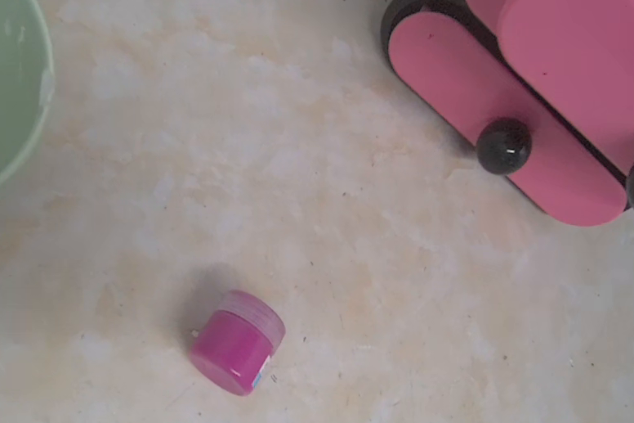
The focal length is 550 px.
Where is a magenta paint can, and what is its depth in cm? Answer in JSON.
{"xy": [243, 331], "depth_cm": 24.1}
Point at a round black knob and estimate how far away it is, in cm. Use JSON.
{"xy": [505, 137], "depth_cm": 31.7}
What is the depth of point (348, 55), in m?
0.334
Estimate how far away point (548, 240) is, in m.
0.380
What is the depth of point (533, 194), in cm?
35.3
